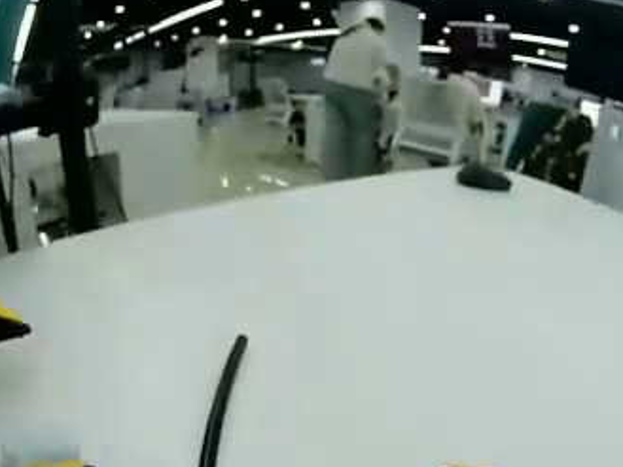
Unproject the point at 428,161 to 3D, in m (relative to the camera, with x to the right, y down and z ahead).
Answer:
(0.982, -0.605, 3.212)

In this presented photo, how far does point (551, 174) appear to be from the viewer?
82.25 inches

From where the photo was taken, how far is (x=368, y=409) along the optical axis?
16.8 centimetres

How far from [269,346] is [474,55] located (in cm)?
413.2

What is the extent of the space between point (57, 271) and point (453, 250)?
13.37 inches

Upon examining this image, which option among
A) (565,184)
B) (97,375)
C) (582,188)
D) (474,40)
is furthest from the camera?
(474,40)

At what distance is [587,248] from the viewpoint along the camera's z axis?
0.41m

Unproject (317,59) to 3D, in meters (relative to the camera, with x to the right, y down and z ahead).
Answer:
(0.149, -2.515, 5.424)

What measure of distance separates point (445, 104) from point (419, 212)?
2883 millimetres

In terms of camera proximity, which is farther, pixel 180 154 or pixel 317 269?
pixel 180 154

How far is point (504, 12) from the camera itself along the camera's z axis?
4845 millimetres

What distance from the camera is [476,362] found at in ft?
0.67

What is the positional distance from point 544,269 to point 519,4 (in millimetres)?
6365

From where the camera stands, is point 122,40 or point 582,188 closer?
point 582,188

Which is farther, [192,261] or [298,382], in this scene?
[192,261]

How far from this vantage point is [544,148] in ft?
7.07

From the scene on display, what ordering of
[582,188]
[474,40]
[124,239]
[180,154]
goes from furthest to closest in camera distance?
[474,40] > [180,154] > [582,188] > [124,239]

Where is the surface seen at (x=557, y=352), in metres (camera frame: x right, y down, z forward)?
(0.160, 0.069, 0.213)

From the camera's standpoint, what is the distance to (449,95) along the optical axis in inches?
115.60

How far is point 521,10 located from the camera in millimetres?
4745

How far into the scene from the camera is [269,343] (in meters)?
0.21

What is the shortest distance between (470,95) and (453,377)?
3231 millimetres
